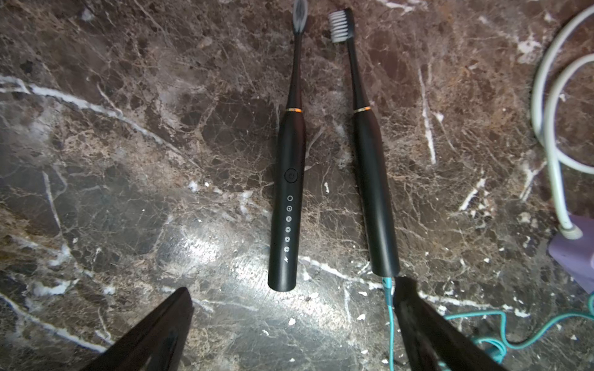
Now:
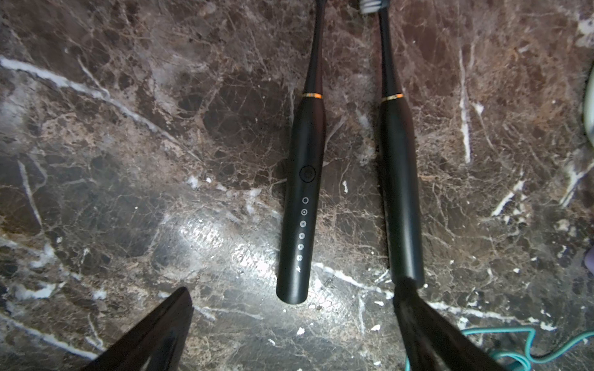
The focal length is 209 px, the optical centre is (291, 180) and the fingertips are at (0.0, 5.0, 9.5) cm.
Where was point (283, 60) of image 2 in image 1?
[269, 81]
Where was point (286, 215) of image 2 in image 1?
[275, 214]
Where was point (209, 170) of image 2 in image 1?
[207, 175]
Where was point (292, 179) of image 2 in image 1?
[279, 181]
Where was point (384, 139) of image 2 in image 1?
[357, 145]
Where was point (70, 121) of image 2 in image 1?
[89, 137]
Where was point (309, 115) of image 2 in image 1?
[291, 126]
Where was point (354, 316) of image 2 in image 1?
[340, 306]
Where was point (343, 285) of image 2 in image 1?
[329, 277]
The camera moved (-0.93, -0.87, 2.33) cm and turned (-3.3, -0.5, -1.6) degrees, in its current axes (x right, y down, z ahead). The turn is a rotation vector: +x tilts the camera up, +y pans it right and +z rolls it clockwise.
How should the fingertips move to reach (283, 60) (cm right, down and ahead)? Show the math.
Match in image 1: (269, 81)
Lens distortion: small
Without the rotation = (269, 81) rotated by (3.3, 0.5, 1.6) degrees = (273, 65)
Disparity in x = 273 - 283 = -10 px
Pixels from centre = 273 - 291 = -18 px
Depth = (focal length × move right - pixels from centre × move ahead) / disparity = (209 × (-0.93) - (-18) × 2.33) / (-10) = (-194.37 - (-41.94)) / (-10) = -152.43 / (-10) = 15.2 cm
Right of the camera ≈ -0.6 cm
Down from the camera ≈ -8.2 cm
From the fingertips = (right, down, depth) - fingertips = (-0.6, -8.2, 15.2) - (0.0, 5.0, 9.5) = (-0.6, -13.2, 5.7) cm
Between the fingers? no
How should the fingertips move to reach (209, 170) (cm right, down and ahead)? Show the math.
Match in image 1: (207, 175)
Lens distortion: small
Without the rotation = (207, 175) rotated by (3.3, 0.5, 1.6) degrees = (209, 161)
Disparity in y = 161 - 170 = -9 px, too small to triangulate
Depth by eye ≈ 15.1 cm
Right of the camera = (x - centre x) × depth / focal length = (209 - 291) × 15.1 / 209 = -5.9 cm
Down from the camera = (y - centre y) × depth / focal length = (170 - 180) × 15.1 / 209 = -0.7 cm
From the fingertips = (right, down, depth) - fingertips = (-5.9, -0.7, 15.1) - (0.0, 5.0, 9.5) = (-5.9, -5.7, 5.6) cm
Between the fingers? no
